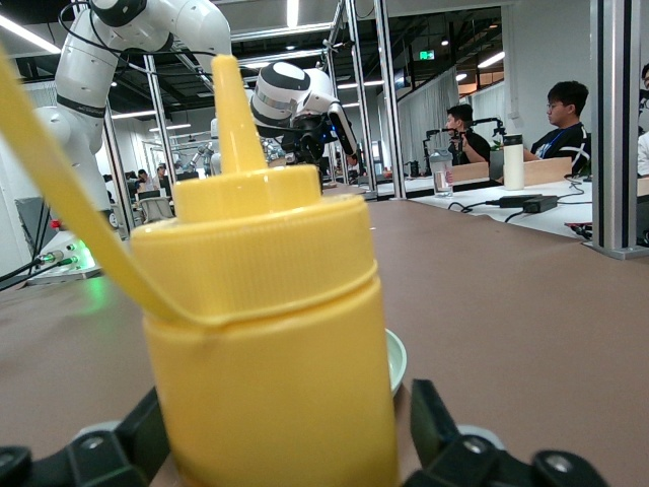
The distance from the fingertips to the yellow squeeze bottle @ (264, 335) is 8.1 centimetres.
